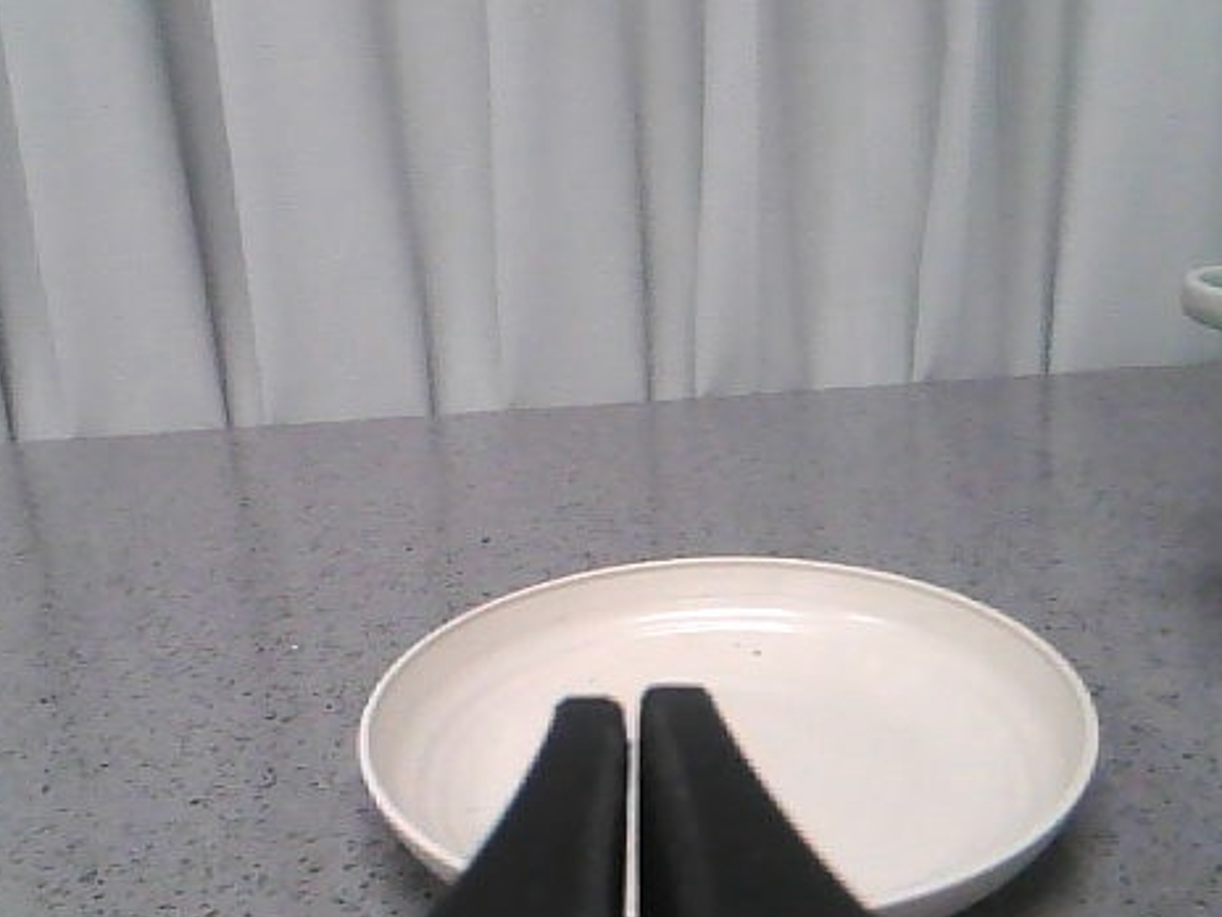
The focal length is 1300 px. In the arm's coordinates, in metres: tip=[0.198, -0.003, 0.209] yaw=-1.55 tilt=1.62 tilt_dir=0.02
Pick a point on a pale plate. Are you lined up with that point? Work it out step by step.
Pale plate: pixel (923, 736)
Where the gripper would land if lowered straight down: below the picture
Offset right in the picture ≈ 0.083 m
Offset up in the picture ≈ 0.223 m
Picture right, in the arm's axes = (cos(yaw), sin(yaw)) = (cos(-1.55), sin(-1.55)) = (0.021, -1.000)
Picture up, in the arm's axes = (-sin(yaw), cos(yaw)) = (1.000, 0.021)
Move = offset right * picture right + offset up * picture up = 0.083 * (0.021, -1.000) + 0.223 * (1.000, 0.021) = (0.225, -0.078) m
Goal = tip + move = (0.198, -0.003) + (0.225, -0.078) = (0.423, -0.081) m
Length of the move = sqrt(0.225^2 + (-0.078)^2) = 0.238 m
Lined up (within 0.02 m)? 0.238 >= 0.02, so no
